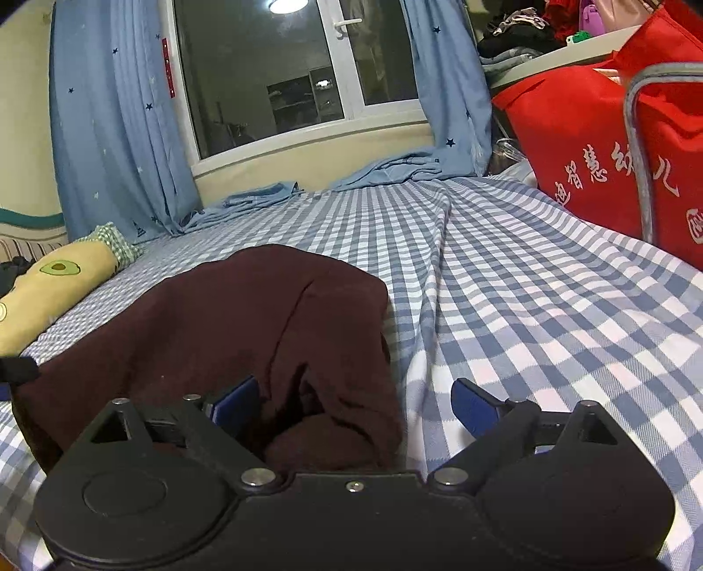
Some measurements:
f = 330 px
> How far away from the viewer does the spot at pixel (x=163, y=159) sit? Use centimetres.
118.7 centimetres
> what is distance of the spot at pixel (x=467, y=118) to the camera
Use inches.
40.0 inches
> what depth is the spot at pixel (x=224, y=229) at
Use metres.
1.063 metres
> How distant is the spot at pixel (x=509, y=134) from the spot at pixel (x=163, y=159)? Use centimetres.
145.9 centimetres
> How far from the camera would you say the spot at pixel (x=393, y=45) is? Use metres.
1.213 metres
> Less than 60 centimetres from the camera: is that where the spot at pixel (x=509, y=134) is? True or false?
False
